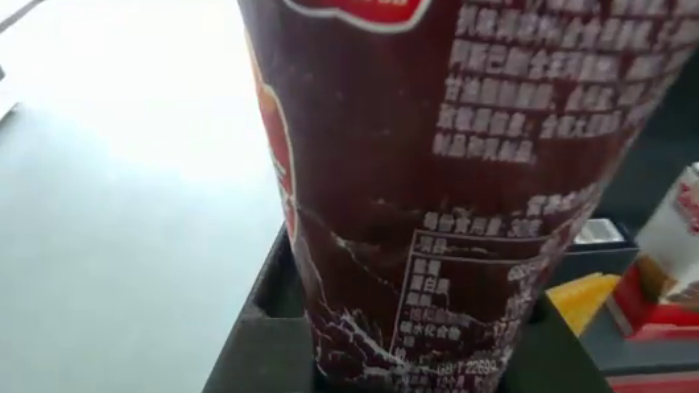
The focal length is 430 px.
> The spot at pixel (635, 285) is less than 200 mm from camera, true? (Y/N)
N
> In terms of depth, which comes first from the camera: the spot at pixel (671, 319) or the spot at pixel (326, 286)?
the spot at pixel (326, 286)
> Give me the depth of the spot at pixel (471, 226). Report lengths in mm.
about 49 mm
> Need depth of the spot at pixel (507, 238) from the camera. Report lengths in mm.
about 50 mm
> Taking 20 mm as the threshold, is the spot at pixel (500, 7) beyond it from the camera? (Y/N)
Y
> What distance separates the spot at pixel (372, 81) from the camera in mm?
about 42 mm
